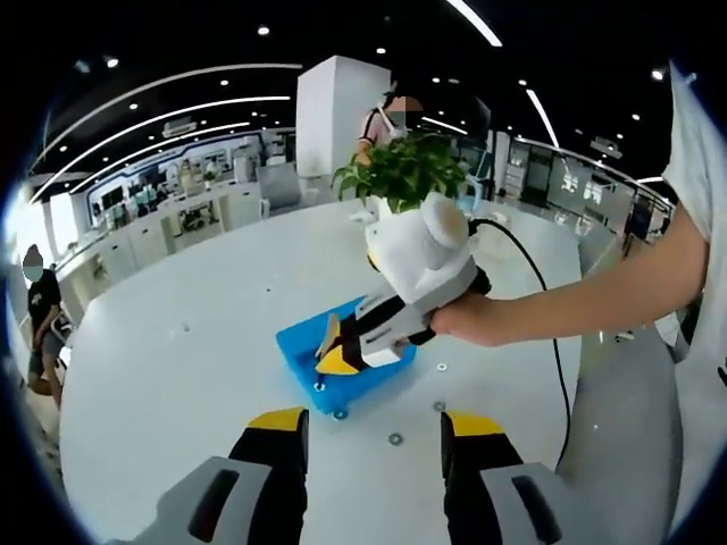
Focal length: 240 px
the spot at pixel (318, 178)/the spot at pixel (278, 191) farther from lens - The spot at pixel (318, 178)
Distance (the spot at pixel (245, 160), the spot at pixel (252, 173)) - 0.2 meters
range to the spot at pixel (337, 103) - 2.3 meters
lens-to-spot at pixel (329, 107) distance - 2.3 meters
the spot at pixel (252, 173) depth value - 2.4 meters
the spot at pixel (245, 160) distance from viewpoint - 2.3 meters
